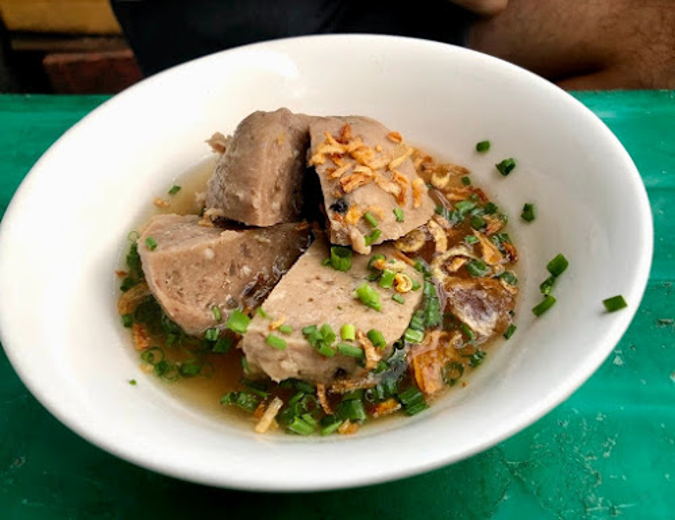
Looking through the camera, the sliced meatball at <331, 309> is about 26.4 cm away.
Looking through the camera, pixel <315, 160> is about 28.0 cm away.
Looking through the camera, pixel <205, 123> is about 32.6 cm away.
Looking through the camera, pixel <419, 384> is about 26.6 cm away.
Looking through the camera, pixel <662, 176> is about 33.6 cm away.
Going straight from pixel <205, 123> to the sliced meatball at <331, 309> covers 9.4 cm.
